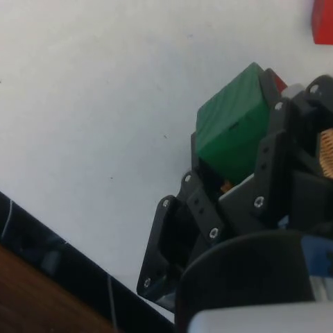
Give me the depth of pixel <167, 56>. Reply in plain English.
The depth is 0.446 meters.

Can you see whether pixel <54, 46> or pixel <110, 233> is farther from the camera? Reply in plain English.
Pixel <110, 233> is deeper.

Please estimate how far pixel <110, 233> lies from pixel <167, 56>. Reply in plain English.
0.339 meters or so.

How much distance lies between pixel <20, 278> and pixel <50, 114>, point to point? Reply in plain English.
Roughly 0.503 meters in a straight line.

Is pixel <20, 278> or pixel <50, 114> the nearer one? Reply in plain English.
Pixel <50, 114> is closer.

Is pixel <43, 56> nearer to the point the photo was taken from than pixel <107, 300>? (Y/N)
Y

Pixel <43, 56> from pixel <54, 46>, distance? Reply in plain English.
approx 0.021 meters

